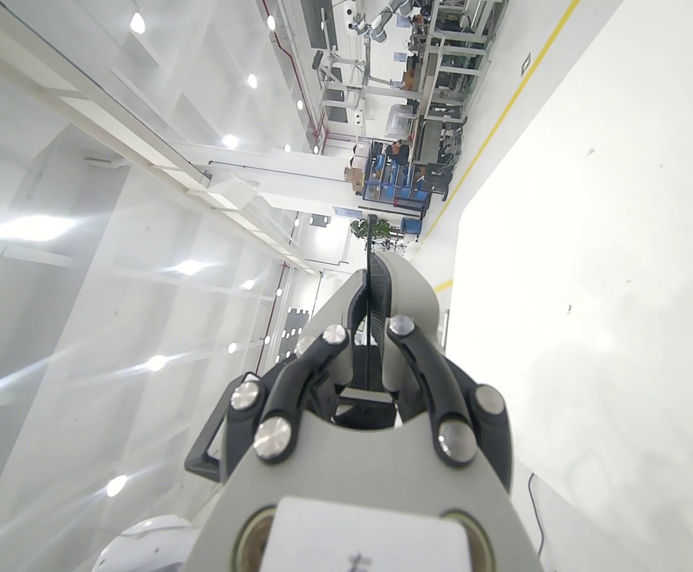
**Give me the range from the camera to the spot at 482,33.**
about 2.95m

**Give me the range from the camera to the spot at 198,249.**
about 6.55m

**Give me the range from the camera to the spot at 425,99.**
about 3.72m

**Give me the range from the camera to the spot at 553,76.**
about 1.60m

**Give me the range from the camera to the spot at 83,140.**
about 4.92m

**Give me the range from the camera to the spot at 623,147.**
about 0.27m

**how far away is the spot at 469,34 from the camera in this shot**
about 2.96m

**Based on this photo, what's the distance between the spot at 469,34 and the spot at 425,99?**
about 0.87m

